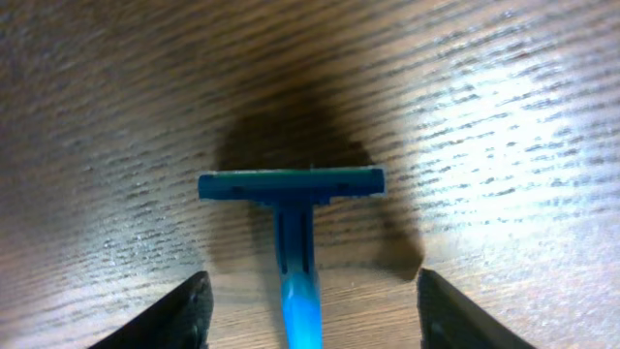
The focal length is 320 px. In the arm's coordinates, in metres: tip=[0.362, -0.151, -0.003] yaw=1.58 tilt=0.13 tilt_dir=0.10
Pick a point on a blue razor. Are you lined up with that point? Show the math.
Blue razor: at (289, 190)
Spot straight below the gripper: (306, 288)
Offset right in the image ≈ -0.004 m
Offset up in the image ≈ 0.040 m
Image right, in the arm's axes = (cos(yaw), sin(yaw)) = (cos(1.58), sin(1.58)) = (-0.009, 1.000)
Image up, in the arm's axes = (-sin(yaw), cos(yaw)) = (-1.000, -0.009)
Move = offset right * image right + offset up * image up = -0.004 * (-0.009, 1.000) + 0.040 * (-1.000, -0.009) = (-0.040, -0.004) m
Target = tip + move = (0.362, -0.151) + (-0.040, -0.004) = (0.322, -0.155) m
Distance to move = sqrt((-0.040)^2 + (-0.004)^2) = 0.040 m
Lined up (within 0.02 m)? 0.040 >= 0.02, so no
